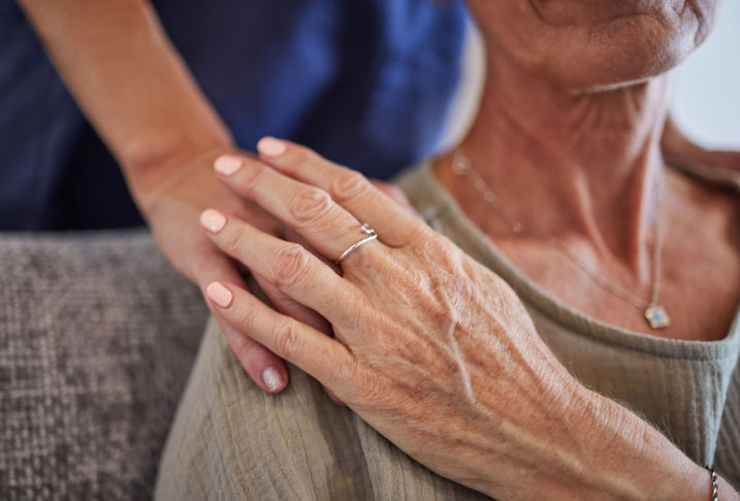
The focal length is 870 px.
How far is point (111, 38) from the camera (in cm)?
49.1
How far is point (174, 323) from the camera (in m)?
0.476
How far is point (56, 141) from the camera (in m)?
0.574
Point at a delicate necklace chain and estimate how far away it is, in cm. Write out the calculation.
Position in the image: (518, 228)
Endpoints: (452, 170), (669, 319)
Size in the image = sqrt((669 - 452)^2 + (319 - 170)^2) = 263 px
Actual size ≈ 14.5 cm
Distance from the camera = focal length * actual size / size in the image = 870 * 14.5 / 263 = 48.0 cm
